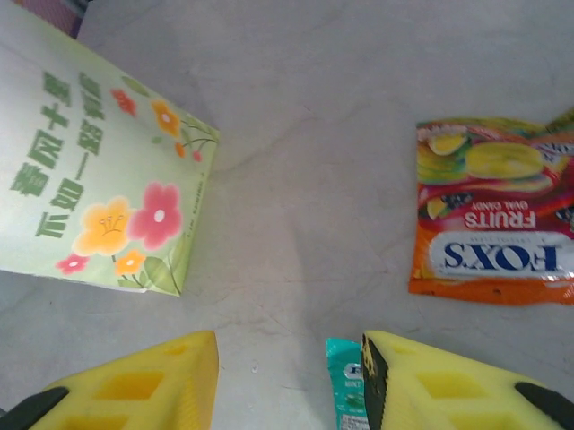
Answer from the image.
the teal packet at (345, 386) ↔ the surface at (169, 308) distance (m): 0.227
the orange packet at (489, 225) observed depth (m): 0.263
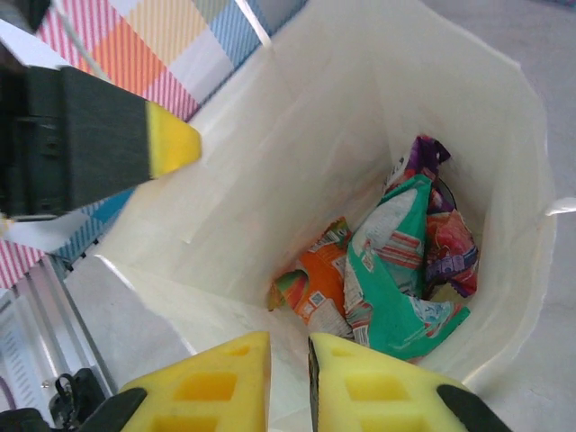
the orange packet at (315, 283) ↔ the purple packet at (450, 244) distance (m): 0.126
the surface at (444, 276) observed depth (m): 0.263
